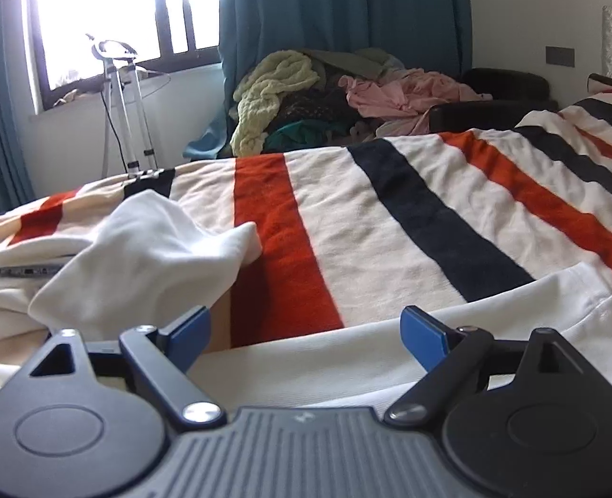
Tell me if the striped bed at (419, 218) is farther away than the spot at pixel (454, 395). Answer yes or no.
Yes.

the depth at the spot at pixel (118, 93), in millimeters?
1204 millimeters.

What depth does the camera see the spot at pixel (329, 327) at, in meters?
0.283 meters.

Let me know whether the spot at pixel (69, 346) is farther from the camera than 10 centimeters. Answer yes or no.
No.

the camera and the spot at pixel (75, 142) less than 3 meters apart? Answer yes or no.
Yes.

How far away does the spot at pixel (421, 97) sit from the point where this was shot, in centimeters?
127.2 centimeters.

